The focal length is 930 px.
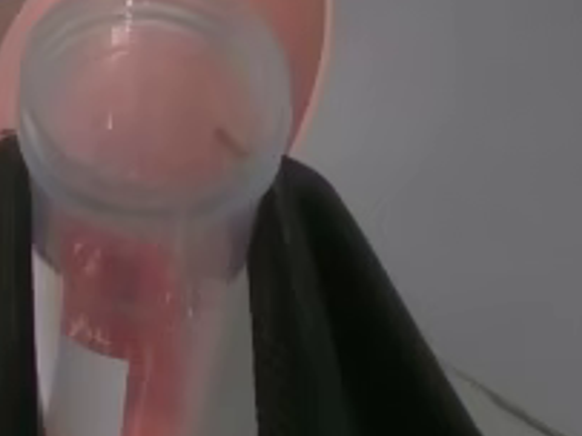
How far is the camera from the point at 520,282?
413mm

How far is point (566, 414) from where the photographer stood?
0.429 meters

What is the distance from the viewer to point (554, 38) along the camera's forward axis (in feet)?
1.151

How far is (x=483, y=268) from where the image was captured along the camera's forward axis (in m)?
0.421

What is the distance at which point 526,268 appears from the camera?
407 millimetres

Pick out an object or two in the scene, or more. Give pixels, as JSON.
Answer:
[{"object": "red tube", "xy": [133, 253]}]

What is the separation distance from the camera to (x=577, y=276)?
0.393 m

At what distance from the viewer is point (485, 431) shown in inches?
18.31
